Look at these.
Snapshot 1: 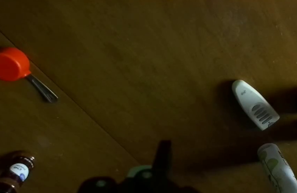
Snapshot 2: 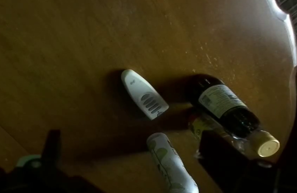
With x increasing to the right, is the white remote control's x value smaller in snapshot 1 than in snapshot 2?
no
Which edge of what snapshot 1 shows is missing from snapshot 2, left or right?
left
